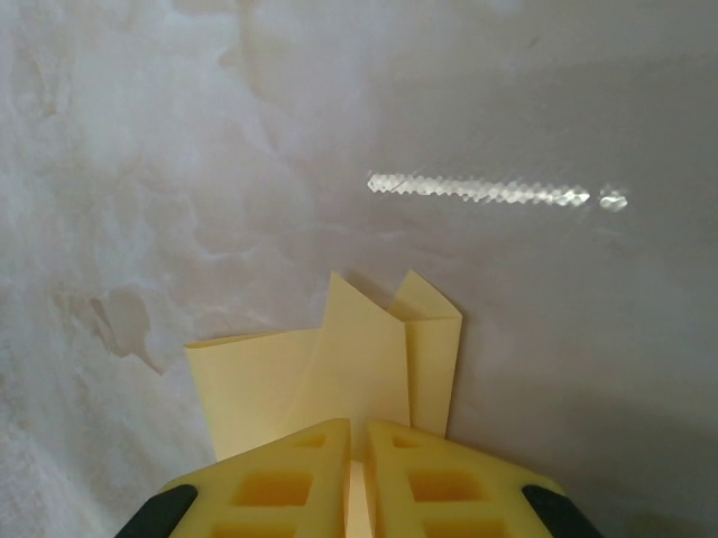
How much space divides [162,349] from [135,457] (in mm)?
59

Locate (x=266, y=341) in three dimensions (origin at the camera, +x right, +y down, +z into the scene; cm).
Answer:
(-2.1, 1.6, 10.2)

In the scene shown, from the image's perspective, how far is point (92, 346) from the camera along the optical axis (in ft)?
0.54

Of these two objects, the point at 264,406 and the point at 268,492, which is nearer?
the point at 268,492

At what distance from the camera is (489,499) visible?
61 millimetres

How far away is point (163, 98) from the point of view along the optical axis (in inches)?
4.25

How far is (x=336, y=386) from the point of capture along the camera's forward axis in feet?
0.30

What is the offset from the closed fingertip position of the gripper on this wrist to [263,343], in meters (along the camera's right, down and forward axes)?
(-0.023, -0.019, 0.009)

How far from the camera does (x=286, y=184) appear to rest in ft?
0.30

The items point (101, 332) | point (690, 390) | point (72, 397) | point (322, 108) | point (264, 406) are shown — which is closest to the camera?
point (690, 390)

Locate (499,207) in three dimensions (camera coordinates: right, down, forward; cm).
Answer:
(2.1, -1.0, 6.6)

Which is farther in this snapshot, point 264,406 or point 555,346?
point 264,406

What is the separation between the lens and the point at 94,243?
14.6 centimetres

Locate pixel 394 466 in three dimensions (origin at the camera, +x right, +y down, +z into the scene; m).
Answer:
(0.005, 0.030, 0.069)

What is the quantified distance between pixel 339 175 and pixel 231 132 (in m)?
0.03

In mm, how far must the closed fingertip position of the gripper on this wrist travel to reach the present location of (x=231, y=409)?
41

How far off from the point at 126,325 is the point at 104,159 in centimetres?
5.3

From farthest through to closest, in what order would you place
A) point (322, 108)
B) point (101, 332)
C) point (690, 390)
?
point (101, 332) → point (322, 108) → point (690, 390)

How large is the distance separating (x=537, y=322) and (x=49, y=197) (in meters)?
0.17

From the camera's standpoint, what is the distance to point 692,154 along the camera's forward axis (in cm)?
5.2

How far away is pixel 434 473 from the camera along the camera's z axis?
0.07 meters

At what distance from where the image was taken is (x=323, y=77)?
0.261 ft

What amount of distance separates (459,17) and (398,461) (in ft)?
0.23

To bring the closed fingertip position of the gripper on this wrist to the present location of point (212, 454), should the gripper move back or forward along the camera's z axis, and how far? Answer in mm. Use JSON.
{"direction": "forward", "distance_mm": 38}

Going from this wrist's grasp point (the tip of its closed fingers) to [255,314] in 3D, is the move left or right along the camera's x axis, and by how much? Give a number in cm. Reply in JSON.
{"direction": "left", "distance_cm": 2.5}

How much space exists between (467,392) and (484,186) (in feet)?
0.12
